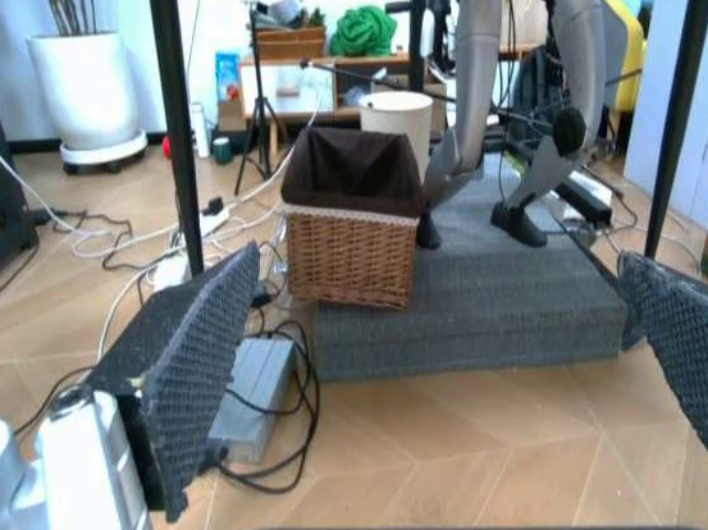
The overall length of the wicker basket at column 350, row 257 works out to 11 in.
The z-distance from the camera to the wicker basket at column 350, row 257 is 38 in.
